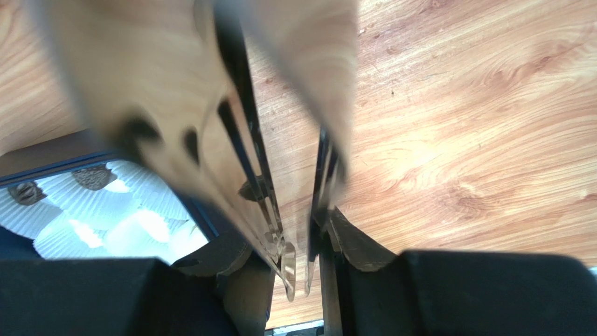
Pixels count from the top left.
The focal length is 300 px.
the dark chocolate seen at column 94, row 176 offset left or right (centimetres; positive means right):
-14.5
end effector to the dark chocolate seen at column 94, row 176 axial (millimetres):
50
